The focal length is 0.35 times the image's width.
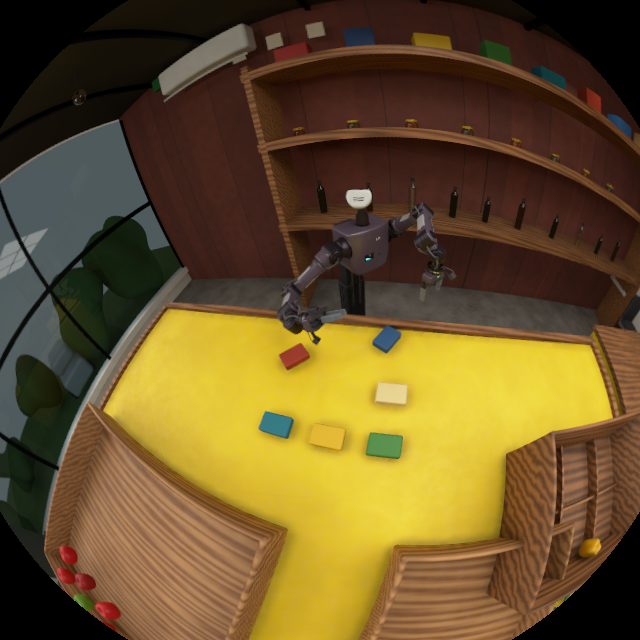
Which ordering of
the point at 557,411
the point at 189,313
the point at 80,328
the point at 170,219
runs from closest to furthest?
the point at 557,411 → the point at 189,313 → the point at 80,328 → the point at 170,219

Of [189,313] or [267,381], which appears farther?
[189,313]

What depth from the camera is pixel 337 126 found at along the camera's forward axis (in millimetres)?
1615

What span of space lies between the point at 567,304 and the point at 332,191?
157.30 inches

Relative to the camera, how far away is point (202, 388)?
1.04 meters

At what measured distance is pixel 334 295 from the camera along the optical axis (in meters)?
2.88

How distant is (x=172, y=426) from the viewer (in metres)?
0.89

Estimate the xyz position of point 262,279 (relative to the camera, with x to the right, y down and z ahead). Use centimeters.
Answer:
(-90.5, -63.8, 342.4)

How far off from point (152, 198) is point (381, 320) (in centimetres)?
399.6

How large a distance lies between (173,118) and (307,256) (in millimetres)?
2725

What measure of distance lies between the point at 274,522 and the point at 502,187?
10.225 feet

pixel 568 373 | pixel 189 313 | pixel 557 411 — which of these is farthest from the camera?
pixel 189 313

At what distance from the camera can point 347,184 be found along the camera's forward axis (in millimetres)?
2080

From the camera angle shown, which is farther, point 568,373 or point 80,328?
point 80,328

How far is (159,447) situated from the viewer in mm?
809

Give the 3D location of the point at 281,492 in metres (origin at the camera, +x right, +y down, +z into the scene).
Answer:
(-0.145, 0.649, 0.664)

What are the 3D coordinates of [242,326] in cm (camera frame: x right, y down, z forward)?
(-46.9, 3.9, 130.6)

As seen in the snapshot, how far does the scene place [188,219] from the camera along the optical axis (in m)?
2.85

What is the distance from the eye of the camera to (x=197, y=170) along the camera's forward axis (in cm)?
220.8

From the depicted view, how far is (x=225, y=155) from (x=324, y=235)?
1631 mm

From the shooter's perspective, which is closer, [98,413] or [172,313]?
[98,413]

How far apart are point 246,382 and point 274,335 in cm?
30.7

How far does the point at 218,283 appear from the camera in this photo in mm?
3609
